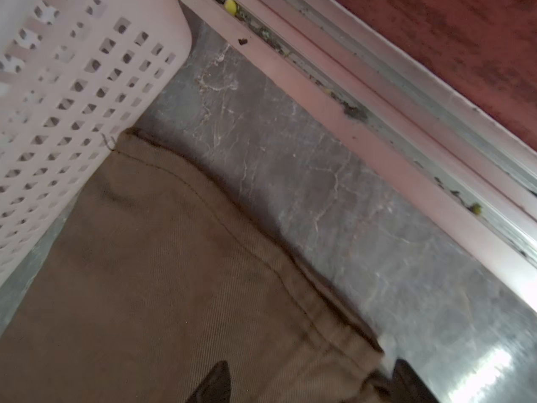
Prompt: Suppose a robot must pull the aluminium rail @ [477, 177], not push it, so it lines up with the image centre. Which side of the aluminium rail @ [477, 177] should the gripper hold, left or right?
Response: Left

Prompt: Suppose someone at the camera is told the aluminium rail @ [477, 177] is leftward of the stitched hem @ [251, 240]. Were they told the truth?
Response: No

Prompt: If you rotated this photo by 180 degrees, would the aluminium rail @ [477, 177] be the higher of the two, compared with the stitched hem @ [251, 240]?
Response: No

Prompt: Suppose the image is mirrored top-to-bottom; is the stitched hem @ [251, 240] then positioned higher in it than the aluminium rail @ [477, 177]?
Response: Yes

